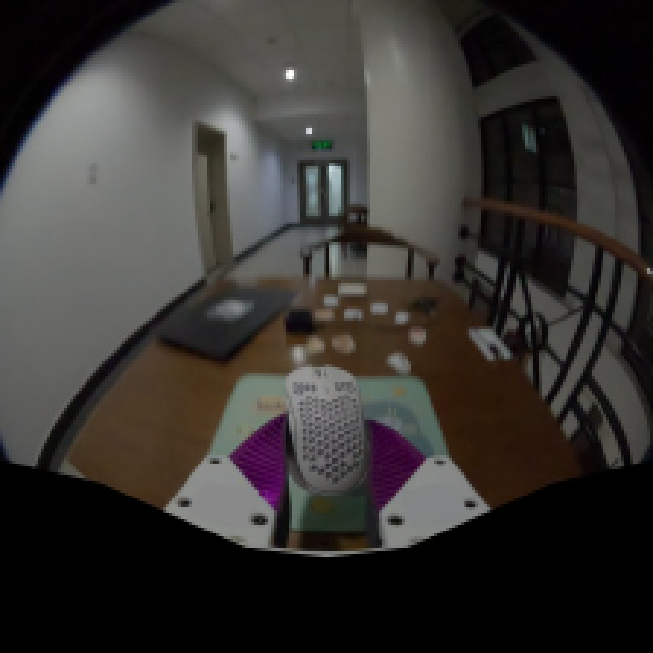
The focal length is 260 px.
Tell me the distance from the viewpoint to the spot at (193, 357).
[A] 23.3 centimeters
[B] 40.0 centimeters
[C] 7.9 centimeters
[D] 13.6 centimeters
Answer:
B
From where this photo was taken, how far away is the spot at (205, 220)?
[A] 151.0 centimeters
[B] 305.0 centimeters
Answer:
B
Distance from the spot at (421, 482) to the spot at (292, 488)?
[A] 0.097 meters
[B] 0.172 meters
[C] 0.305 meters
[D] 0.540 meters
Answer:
B
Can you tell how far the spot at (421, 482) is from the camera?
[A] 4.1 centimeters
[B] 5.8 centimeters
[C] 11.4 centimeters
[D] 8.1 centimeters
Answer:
D
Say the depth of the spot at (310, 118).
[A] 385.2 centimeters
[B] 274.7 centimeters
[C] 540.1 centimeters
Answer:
A
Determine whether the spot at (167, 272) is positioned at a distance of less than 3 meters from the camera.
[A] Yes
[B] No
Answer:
A
